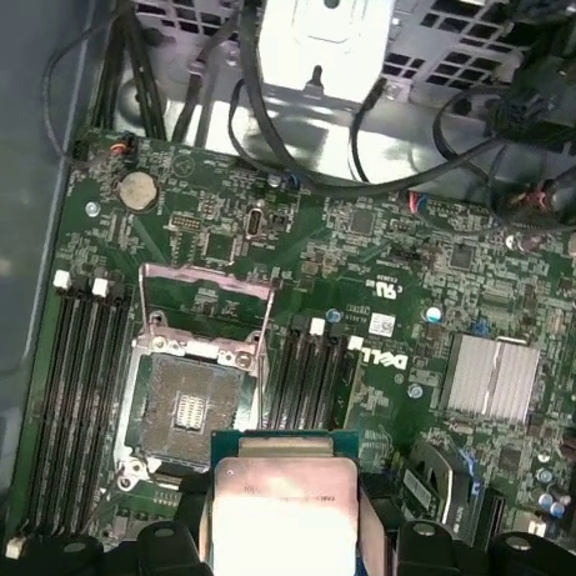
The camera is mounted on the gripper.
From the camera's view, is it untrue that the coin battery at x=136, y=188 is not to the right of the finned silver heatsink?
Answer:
no
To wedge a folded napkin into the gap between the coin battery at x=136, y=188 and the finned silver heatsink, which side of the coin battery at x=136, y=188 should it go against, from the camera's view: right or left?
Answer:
right
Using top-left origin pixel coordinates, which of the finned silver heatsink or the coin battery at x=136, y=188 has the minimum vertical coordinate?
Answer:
the coin battery
